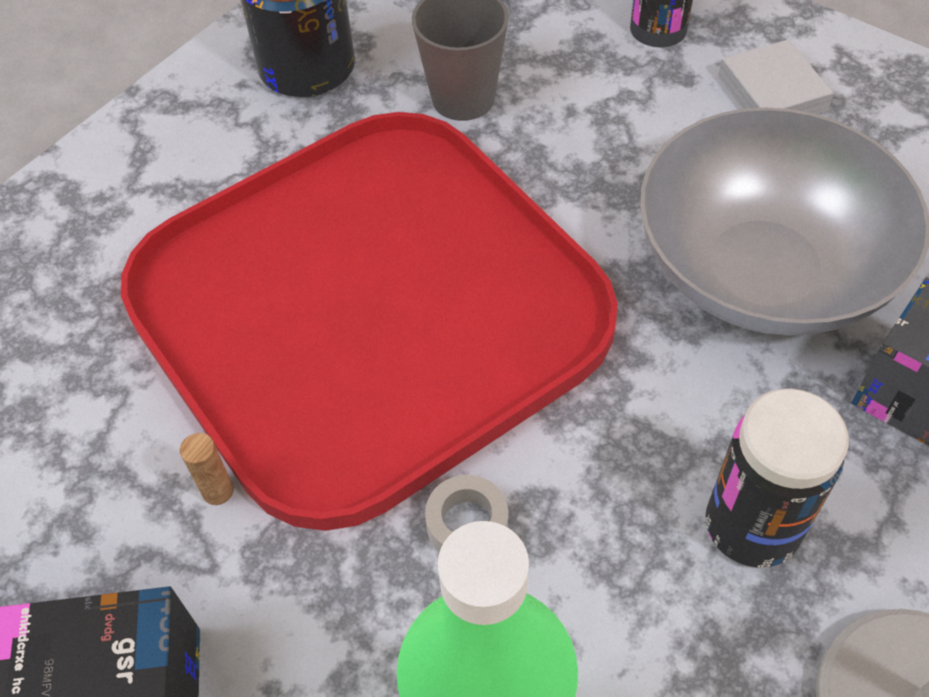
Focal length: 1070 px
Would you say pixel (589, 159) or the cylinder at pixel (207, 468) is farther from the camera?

Of the pair pixel (589, 159) and the cylinder at pixel (207, 468), the one farther out is pixel (589, 159).

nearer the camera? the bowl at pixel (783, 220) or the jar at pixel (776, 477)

Weighing the bowl at pixel (783, 220) against the jar at pixel (776, 477) for camera distance, the nearer is the jar.

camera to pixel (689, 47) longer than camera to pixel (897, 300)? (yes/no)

yes

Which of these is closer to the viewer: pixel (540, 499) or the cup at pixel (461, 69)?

The nearer to the camera, of pixel (540, 499) and the cup at pixel (461, 69), is pixel (540, 499).

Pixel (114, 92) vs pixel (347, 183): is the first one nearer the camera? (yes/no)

no

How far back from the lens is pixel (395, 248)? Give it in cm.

In camera coordinates, pixel (395, 248) has a depth of 81.3 cm.

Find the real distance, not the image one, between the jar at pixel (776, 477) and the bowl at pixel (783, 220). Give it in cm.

From the jar at pixel (776, 477) to the bowl at pixel (783, 220) it is 30.5 cm.

